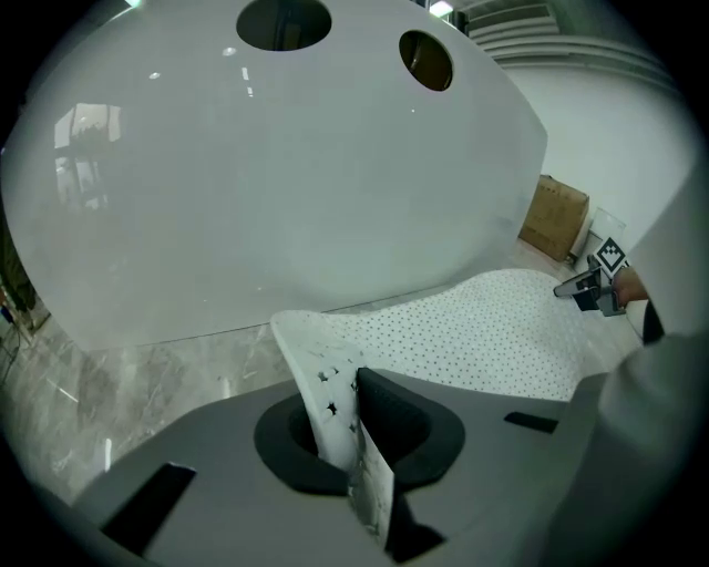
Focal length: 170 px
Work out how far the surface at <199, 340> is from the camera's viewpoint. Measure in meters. 0.255 m.
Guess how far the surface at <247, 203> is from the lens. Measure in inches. 7.0 in.
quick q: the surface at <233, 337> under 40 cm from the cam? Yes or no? Yes.
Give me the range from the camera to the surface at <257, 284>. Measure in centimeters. 24.6 cm.
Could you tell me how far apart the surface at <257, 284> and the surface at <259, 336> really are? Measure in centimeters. 10.7 cm.
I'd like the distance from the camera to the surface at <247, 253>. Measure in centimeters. 21.4 cm.
